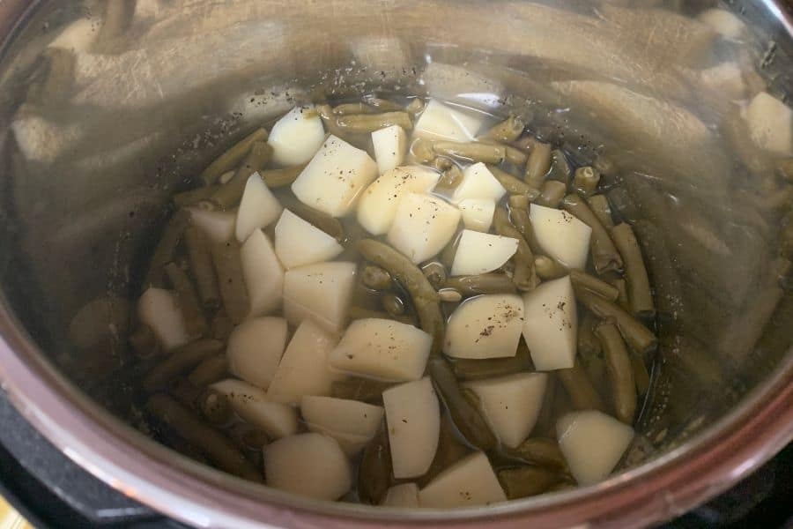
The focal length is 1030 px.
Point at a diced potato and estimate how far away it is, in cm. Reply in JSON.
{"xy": [412, 427], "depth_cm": 36.8}
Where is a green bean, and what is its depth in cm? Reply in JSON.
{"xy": [201, 436], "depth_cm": 36.5}
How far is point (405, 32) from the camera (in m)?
0.452
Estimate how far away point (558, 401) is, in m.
0.390
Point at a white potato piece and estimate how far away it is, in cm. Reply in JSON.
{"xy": [382, 350], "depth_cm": 38.3}
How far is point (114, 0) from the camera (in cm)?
37.6
